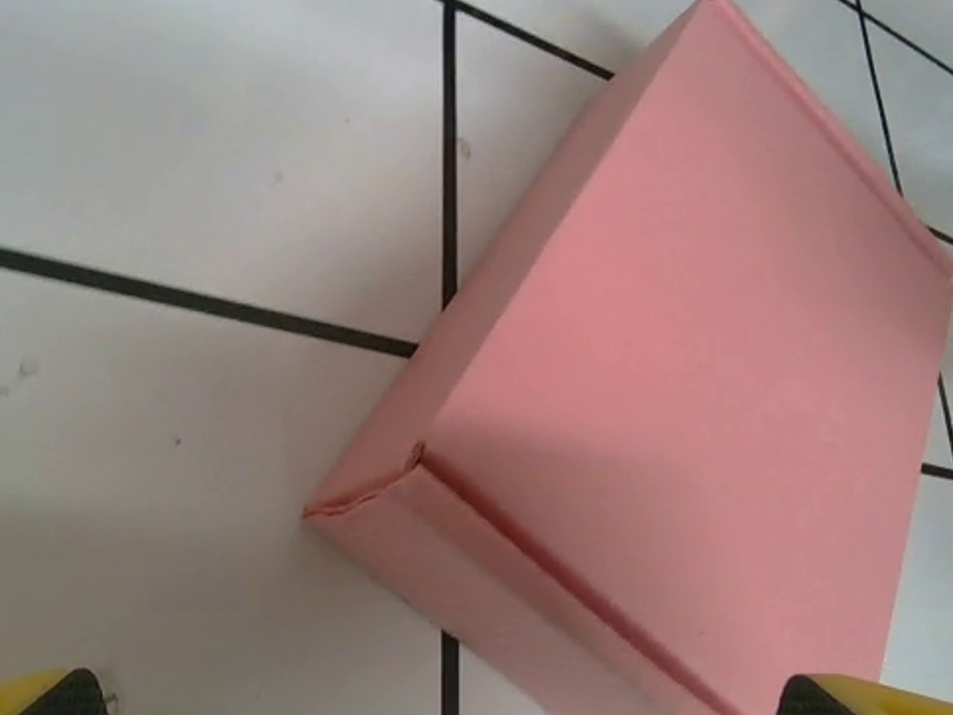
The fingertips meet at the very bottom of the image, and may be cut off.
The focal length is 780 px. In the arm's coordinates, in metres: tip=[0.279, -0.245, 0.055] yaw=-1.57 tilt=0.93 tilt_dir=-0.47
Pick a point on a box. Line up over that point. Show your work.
Box: at (690, 385)
Spot straight below the gripper: (296, 707)
Error right in the picture ≈ 0.056 m
Error up in the picture ≈ 0.056 m
Picture right, in the arm's axes = (cos(yaw), sin(yaw)) = (cos(-1.57), sin(-1.57)) = (0.001, -1.000)
Picture up, in the arm's axes = (-sin(yaw), cos(yaw)) = (1.000, 0.001)
Move = error right · picture right + error up · picture up = 0.056 · (0.001, -1.000) + 0.056 · (1.000, 0.001) = (0.056, -0.056) m
New position = tip + move = (0.279, -0.245) + (0.056, -0.056) = (0.335, -0.301) m
Distance to move = √(0.056² + (-0.056)²) = 0.079 m
Lined up to begin with (within 0.02 m)? 0.079 ≥ 0.02, so no
